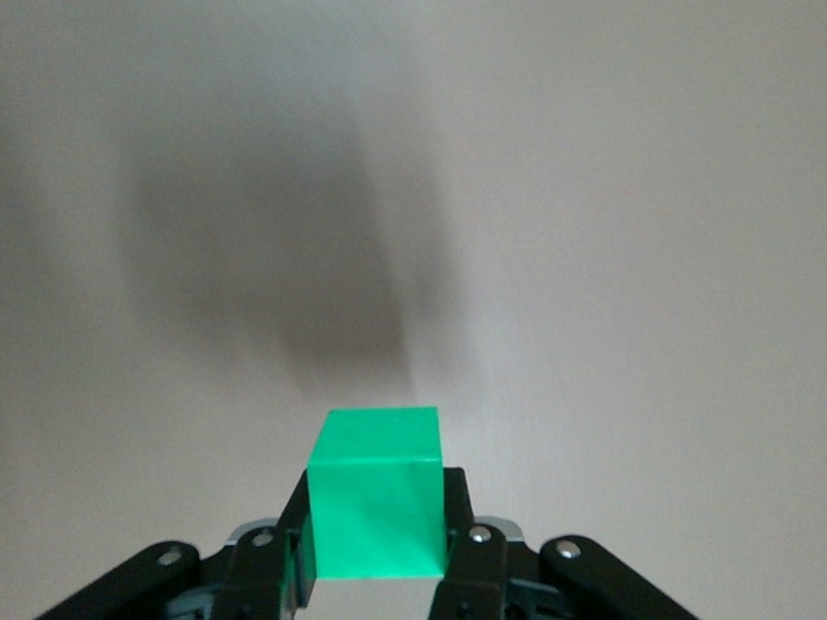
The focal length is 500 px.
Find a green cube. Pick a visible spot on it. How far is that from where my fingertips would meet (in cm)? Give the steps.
Where the fingertips would meet: at (383, 494), depth: about 16.4 cm
Green cube: at (375, 468), depth: about 12.4 cm
Forward = object depth - fingertip depth = 12.4 - 16.4 = -4.0 cm
Right of the fingertips: about 0.1 cm
Down from the fingertips: about -2.1 cm
Distance = sqrt(forward^2 + right^2 + down^2) = sqrt((-4.0)^2 + 0.1^2 + (-2.1)^2) = 4.5 cm
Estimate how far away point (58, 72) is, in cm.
20.2
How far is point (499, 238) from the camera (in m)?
0.219
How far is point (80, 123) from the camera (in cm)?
20.4
